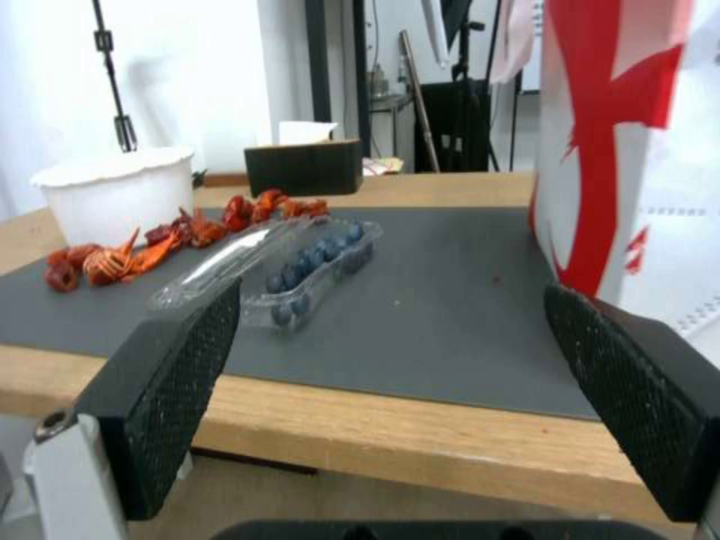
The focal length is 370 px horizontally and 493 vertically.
Comparing the spot at pixel <235, 93> with the bag at <623, 150>, the object at greater depth is the spot at pixel <235, 93>.
Comparing the spot at pixel <694, 130> with the spot at pixel <146, 463>, the object at greater depth is the spot at pixel <694, 130>.
Comparing the spot at pixel <241, 464> with the spot at pixel <448, 116>, the object at greater depth is the spot at pixel <448, 116>.
Comparing the spot at pixel <510, 430> with the spot at pixel <133, 211>, the object at greater depth is the spot at pixel <133, 211>.
Measured in 3D, the distance from the spot at pixel <146, 463> to the bag at <623, 150> is 262 millimetres.
